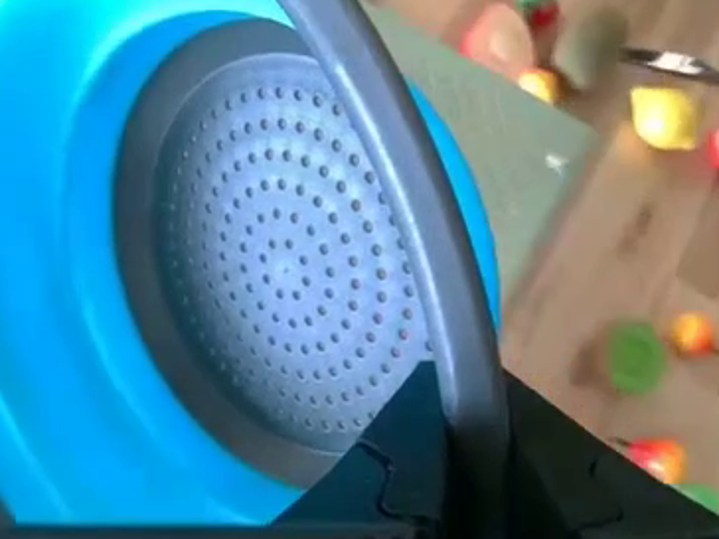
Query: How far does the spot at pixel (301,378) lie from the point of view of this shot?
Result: 6.6 in
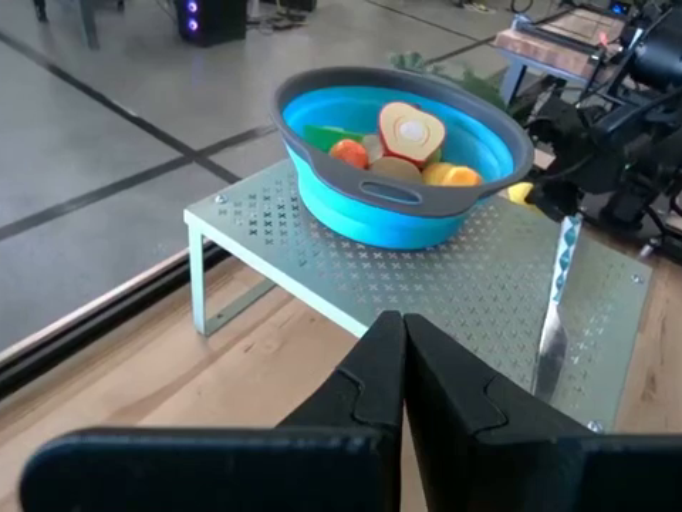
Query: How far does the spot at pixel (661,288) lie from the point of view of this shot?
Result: 24.2 in
